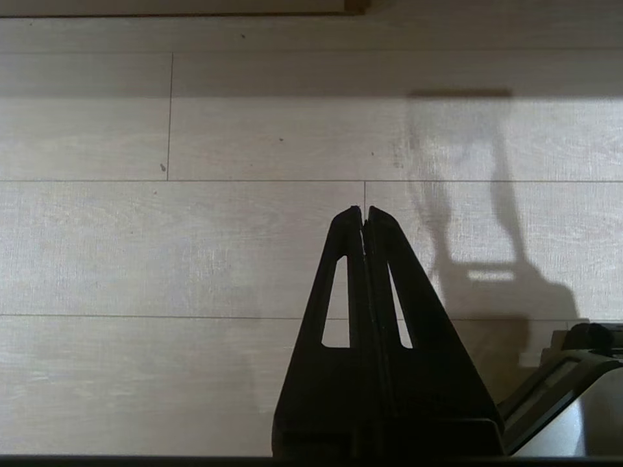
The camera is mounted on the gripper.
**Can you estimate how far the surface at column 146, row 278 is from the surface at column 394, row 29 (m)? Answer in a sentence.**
The Euclidean distance from the surface at column 394, row 29 to the surface at column 146, row 278 measures 0.509 m.

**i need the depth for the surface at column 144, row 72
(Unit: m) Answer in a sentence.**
The surface at column 144, row 72 is at a depth of 0.634 m.

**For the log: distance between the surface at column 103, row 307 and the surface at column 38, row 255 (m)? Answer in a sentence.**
The distance from the surface at column 103, row 307 to the surface at column 38, row 255 is 0.125 m.

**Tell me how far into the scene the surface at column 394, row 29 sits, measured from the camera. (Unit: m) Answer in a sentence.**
The surface at column 394, row 29 is at a depth of 0.612 m.

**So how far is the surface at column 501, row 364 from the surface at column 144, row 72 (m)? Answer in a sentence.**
The vector from the surface at column 501, row 364 to the surface at column 144, row 72 has a length of 0.665 m.

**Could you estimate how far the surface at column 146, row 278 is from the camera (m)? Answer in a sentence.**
The scene depth at the surface at column 146, row 278 is 0.612 m.

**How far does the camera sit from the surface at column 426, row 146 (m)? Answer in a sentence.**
The distance between the lens and the surface at column 426, row 146 is 0.598 m.

